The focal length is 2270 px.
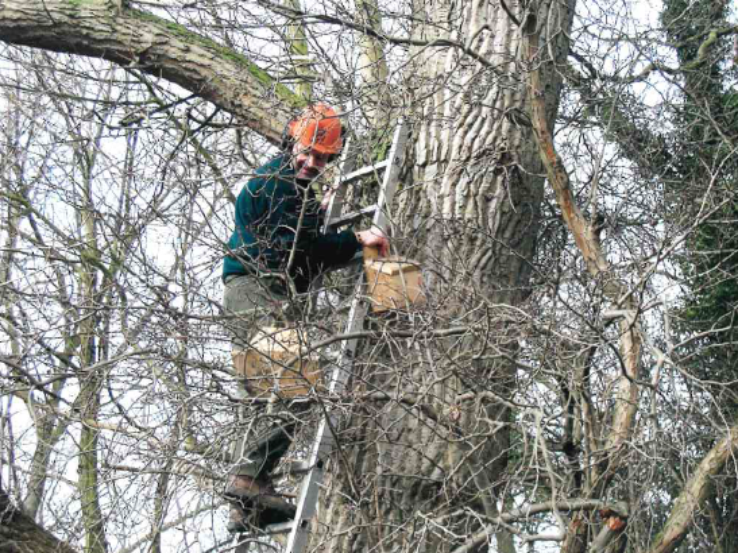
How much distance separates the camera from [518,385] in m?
10.0

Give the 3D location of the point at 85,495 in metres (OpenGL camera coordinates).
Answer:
(-1.71, -1.32, -13.67)

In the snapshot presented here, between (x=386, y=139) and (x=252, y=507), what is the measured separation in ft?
8.18

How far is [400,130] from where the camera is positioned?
12.0 m

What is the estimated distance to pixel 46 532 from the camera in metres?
13.3

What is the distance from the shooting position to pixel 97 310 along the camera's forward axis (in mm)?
10447

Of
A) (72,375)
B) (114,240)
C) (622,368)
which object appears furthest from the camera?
(114,240)

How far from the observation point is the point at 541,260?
43.7 feet

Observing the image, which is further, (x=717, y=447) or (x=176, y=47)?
(x=176, y=47)

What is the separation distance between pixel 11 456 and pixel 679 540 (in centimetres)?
531

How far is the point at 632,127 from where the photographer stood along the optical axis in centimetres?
1442

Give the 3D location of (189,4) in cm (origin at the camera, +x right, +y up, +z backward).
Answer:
(-103, 156, -1298)

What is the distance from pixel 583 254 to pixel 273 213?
1895 mm

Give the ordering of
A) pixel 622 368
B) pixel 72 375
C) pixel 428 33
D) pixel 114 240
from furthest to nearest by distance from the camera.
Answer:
pixel 114 240 > pixel 428 33 > pixel 72 375 > pixel 622 368

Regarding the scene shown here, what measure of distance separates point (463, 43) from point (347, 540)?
259 centimetres

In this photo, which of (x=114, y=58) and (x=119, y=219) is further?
(x=114, y=58)

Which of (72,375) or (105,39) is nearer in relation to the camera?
(72,375)

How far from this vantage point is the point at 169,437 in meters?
10.1

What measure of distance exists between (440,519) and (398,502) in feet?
4.52

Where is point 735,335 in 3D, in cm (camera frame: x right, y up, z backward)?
(264, -42, -1634)

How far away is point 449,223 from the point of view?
11.6 meters

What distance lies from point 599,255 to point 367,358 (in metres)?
1.40

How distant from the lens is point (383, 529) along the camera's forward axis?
414 inches
